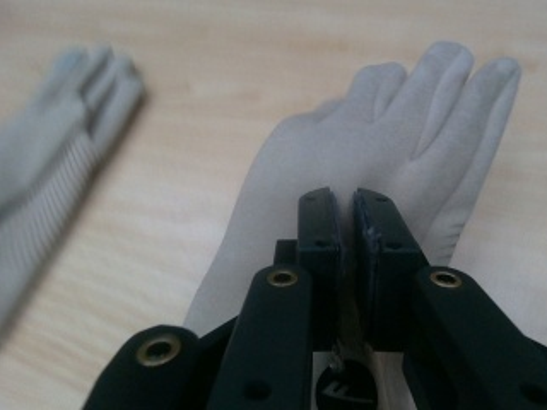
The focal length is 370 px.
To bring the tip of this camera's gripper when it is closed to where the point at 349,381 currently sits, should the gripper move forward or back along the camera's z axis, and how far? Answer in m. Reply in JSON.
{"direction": "back", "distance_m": 0.034}

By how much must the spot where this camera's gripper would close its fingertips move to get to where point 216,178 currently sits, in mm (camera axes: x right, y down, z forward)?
(-49, -21, 93)

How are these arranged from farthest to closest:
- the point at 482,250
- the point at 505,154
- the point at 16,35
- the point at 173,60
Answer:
the point at 16,35, the point at 173,60, the point at 505,154, the point at 482,250

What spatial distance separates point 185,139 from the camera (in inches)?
8.88

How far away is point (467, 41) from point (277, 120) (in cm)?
14.5

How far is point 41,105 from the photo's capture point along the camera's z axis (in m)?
0.234

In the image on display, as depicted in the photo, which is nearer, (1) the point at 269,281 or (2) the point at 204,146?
(1) the point at 269,281

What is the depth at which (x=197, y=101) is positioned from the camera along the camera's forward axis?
0.244m

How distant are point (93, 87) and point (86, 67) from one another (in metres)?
0.021

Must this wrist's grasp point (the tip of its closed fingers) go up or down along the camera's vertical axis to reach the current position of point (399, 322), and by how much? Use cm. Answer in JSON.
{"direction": "down", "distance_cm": 1.8}

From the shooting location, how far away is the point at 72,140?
0.688 feet

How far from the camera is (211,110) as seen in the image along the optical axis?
0.237 meters

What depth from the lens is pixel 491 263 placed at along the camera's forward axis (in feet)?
0.509

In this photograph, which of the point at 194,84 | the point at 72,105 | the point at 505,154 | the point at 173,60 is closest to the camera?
the point at 505,154

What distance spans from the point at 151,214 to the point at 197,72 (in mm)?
117

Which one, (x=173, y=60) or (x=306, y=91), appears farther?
(x=173, y=60)

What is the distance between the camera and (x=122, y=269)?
0.594ft

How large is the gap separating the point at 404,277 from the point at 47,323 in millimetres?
163

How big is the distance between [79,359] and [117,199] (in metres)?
0.082

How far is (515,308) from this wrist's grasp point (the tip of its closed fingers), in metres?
0.093

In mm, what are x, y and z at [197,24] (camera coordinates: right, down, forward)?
(-60, -143, 300)

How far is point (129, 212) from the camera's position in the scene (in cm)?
20.0

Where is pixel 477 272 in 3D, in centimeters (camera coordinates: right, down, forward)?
(8.9, 2.9, 15.4)

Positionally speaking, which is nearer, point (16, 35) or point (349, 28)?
point (349, 28)

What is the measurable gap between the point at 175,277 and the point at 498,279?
5.61 inches

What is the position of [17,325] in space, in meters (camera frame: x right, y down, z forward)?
(-0.112, 0.053, 0.173)

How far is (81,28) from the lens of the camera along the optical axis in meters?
0.320
